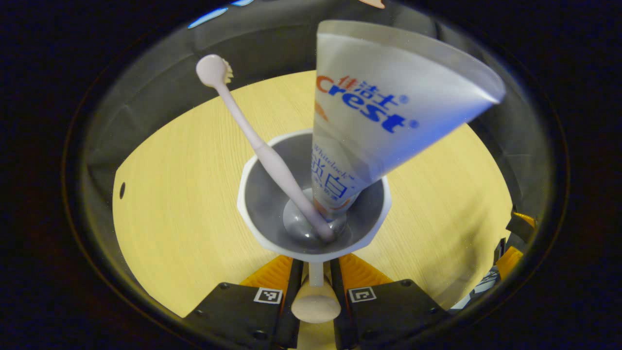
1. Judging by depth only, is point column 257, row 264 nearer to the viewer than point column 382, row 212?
No
